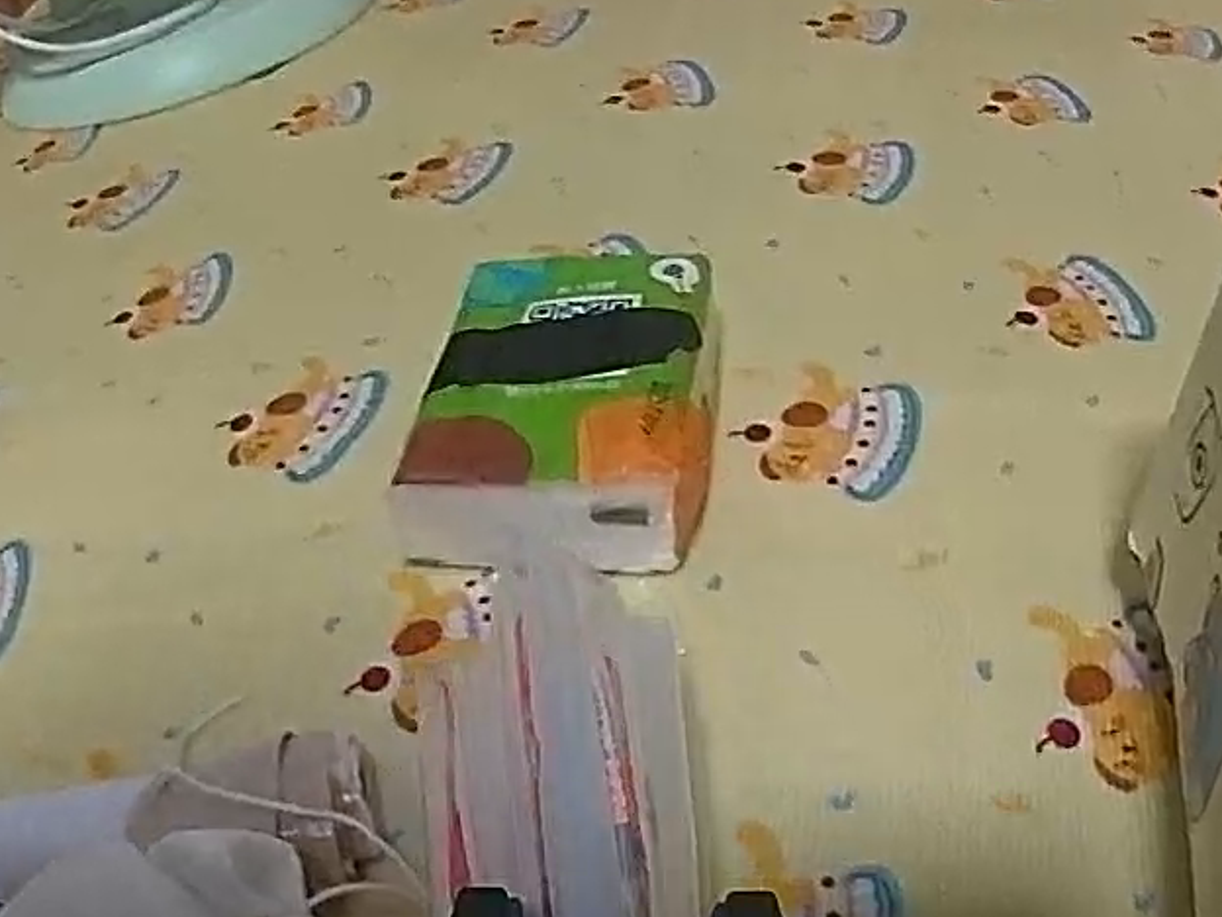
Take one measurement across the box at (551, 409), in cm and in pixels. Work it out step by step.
Physical span ≈ 5.5 cm
Edges: (420, 403), (713, 417)
Span in pixels = sqrt((713 - 420)^2 + (417 - 403)^2) = 293 px
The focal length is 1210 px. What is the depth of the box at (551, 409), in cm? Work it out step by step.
Distance = focal length * physical span / span in pixels = 1210 * 5.5 / 293 = 22.7 cm
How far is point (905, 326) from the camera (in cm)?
26.2
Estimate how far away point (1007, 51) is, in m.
0.36
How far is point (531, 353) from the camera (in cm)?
22.9
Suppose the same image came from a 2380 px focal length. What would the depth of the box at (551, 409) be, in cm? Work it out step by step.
Distance = focal length * physical span / span in pixels = 2380 * 5.5 / 293 = 44.7 cm
